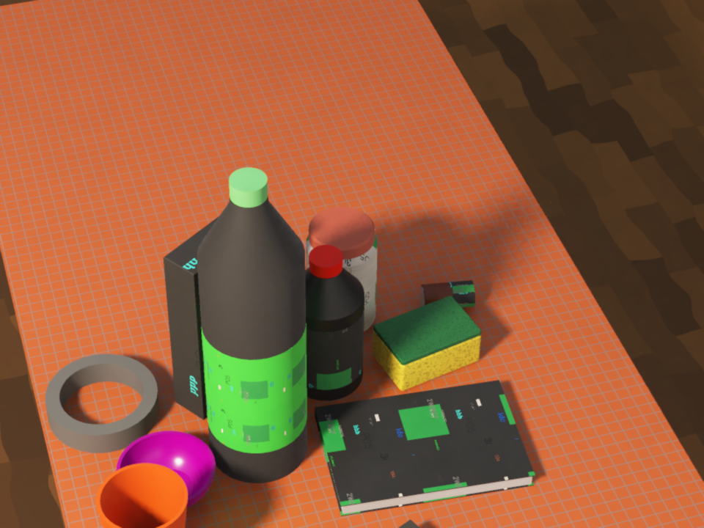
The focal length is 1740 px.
Order the sponge at (426, 342) and pixel (586, 100) by distance to the camera: which is closest?
=> sponge at (426, 342)
Order the book at (422, 447) and pixel (319, 157) by distance to the camera: which is closest?
=> book at (422, 447)
Order pixel (6, 53) and the battery at (449, 289) by distance to the camera: which is closest?
=> battery at (449, 289)
Order pixel (167, 458) and pixel (224, 148) by distance to the camera: which is closest?
=> pixel (167, 458)
the depth at pixel (191, 298) (cm)? Just the number.
=> 149
